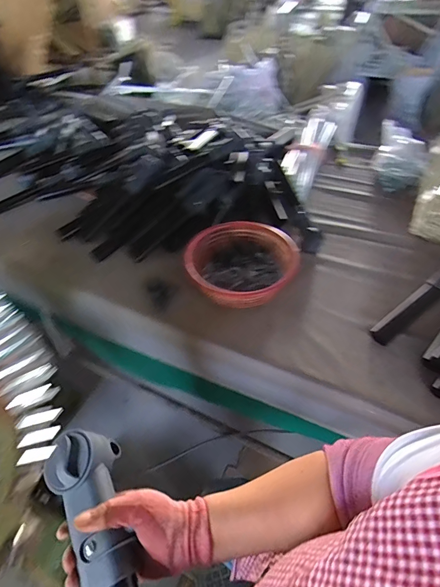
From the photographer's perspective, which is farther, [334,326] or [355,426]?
[334,326]

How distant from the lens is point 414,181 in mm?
1305

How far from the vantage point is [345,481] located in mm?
349

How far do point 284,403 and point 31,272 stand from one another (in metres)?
0.877

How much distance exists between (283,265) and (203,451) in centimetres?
82.5

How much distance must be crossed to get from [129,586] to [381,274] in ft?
3.081

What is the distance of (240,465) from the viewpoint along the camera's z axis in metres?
1.345

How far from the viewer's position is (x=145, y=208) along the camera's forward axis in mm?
1172

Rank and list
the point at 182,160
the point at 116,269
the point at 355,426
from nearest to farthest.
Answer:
the point at 355,426
the point at 116,269
the point at 182,160

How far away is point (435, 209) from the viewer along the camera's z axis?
1.068 metres

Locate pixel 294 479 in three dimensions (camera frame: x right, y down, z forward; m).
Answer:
(0.081, 0.202, 0.379)

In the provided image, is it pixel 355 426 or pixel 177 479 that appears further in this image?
pixel 177 479

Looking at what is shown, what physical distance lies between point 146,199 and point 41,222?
15.89 inches

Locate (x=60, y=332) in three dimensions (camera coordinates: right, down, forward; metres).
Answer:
(-0.631, 0.153, 1.378)

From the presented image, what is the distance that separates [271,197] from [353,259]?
0.333m

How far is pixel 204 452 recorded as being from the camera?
136.8 centimetres

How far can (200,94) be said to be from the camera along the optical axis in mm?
2139

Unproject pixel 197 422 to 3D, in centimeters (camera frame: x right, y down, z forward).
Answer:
(-8.8, 49.8, 134.7)

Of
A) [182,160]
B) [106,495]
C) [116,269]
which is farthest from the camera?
[182,160]

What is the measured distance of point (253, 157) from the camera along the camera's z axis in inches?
50.41

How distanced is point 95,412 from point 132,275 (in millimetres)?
724

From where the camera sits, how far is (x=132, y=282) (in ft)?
3.377

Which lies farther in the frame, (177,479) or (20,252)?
(177,479)
